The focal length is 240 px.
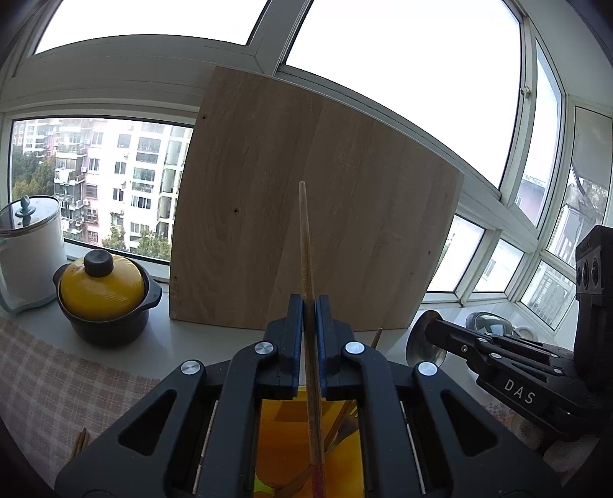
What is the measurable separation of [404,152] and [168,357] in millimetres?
517

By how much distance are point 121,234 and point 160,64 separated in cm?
34.6

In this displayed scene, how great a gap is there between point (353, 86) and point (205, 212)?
377 millimetres

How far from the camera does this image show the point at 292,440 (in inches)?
8.11

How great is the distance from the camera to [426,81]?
0.432 metres

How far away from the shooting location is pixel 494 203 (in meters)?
0.567

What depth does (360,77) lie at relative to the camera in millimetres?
395

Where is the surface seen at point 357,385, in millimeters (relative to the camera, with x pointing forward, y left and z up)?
(66, -16, -47)

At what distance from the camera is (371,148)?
36.0 cm

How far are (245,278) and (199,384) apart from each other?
312 mm

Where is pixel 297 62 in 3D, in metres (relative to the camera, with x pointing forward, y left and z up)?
(0.351, 0.017, 0.340)

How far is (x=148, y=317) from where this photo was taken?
322 mm

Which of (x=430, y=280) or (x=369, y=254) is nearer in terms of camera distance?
(x=369, y=254)

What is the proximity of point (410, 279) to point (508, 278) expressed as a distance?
1127mm

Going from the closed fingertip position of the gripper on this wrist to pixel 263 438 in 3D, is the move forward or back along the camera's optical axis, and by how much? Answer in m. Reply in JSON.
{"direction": "forward", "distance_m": 0.064}

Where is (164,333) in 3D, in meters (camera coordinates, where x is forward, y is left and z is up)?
(0.308, 0.230, -0.148)

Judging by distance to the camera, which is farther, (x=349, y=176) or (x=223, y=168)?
(x=349, y=176)

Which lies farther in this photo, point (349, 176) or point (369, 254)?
point (369, 254)

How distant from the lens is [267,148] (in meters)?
0.312

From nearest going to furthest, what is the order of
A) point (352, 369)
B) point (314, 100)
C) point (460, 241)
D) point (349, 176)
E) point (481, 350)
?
point (352, 369) → point (481, 350) → point (314, 100) → point (349, 176) → point (460, 241)

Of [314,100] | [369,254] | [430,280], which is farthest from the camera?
[430,280]

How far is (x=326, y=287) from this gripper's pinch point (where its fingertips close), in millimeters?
293

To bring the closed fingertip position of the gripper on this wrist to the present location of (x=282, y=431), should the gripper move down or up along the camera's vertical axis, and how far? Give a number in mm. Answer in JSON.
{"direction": "down", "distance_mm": 174}

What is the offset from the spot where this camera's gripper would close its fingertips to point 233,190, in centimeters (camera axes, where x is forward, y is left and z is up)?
(18.5, 10.3, 10.8)

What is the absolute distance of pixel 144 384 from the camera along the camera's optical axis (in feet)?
0.696

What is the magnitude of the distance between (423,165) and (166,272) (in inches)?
22.02

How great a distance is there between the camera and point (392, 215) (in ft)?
1.359
